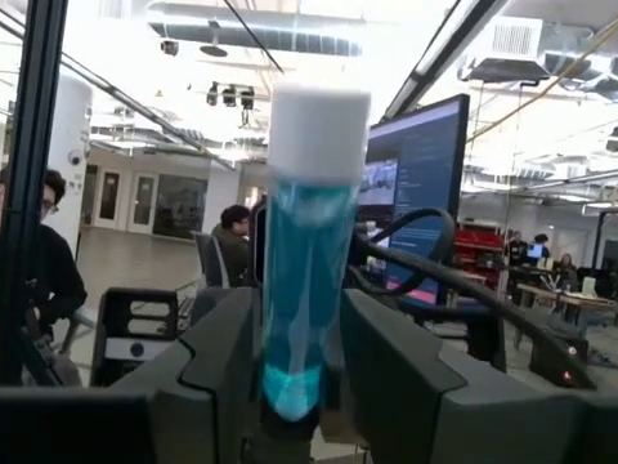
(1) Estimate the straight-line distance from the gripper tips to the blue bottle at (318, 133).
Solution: 4.6 centimetres.
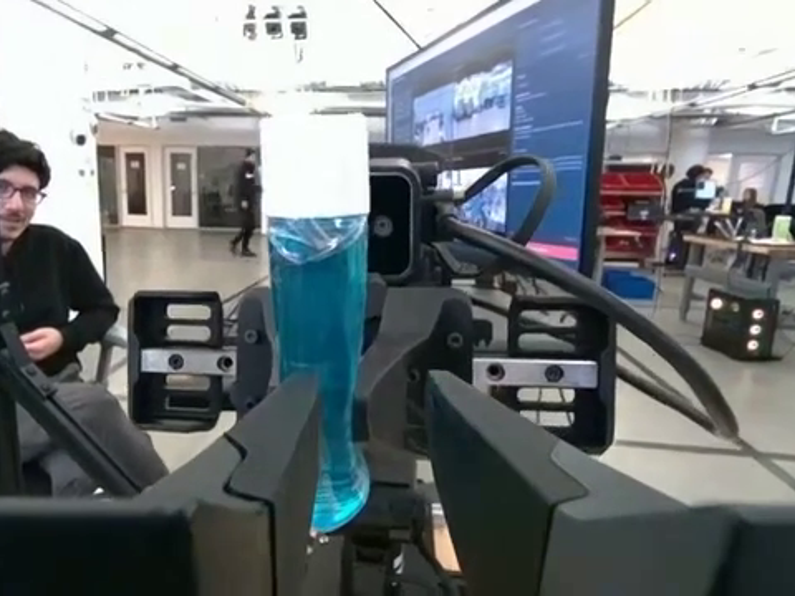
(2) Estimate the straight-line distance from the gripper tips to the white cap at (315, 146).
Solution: 4.9 centimetres.
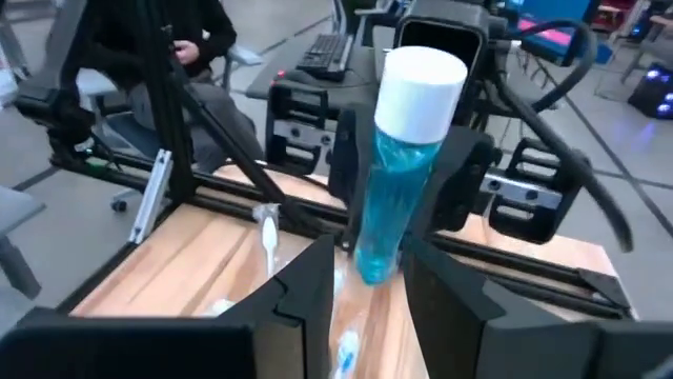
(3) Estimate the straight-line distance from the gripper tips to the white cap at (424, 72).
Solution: 5.5 centimetres.
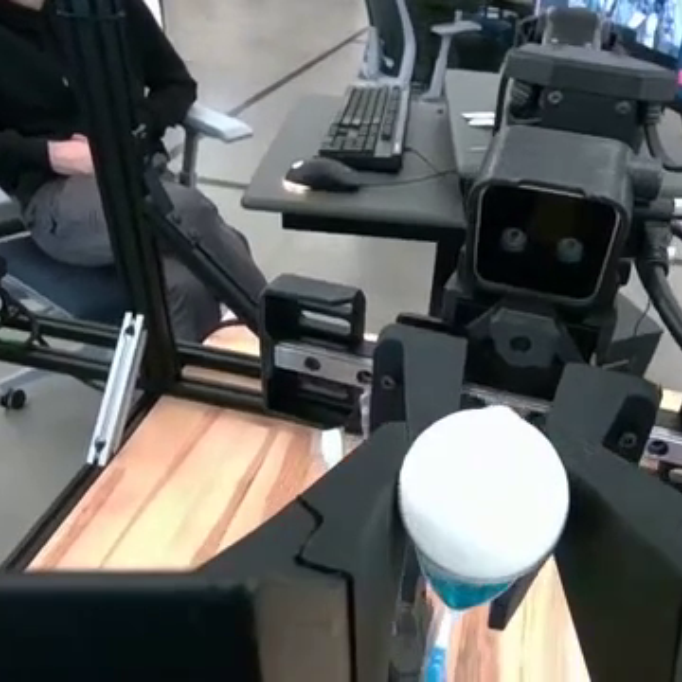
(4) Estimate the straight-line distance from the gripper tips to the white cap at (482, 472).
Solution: 2.9 centimetres.
